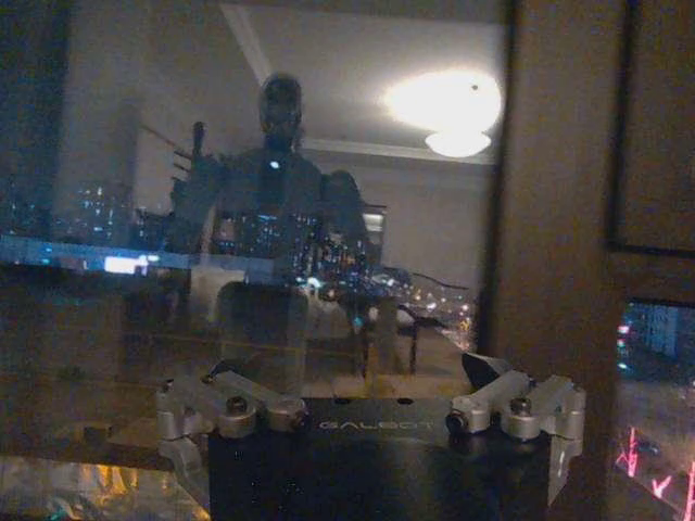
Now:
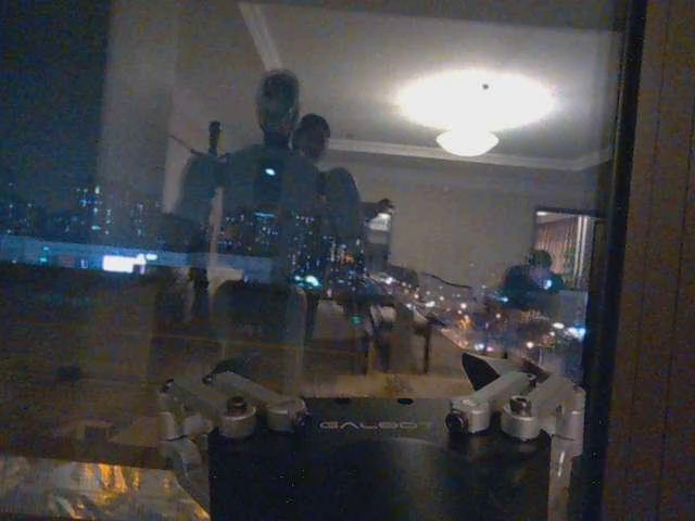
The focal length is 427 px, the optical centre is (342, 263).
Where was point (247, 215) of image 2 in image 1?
on the gripper
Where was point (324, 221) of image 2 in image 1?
on the gripper
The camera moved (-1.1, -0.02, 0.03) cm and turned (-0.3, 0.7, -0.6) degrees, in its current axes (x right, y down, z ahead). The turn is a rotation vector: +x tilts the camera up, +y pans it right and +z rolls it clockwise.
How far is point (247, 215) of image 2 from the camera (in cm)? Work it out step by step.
Match in image 1: it moves with the camera, so can't triangulate
Depth ≈ 10.1 cm
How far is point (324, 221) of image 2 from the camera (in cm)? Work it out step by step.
Match in image 1: it moves with the camera, so can't triangulate
Depth ≈ 10.2 cm
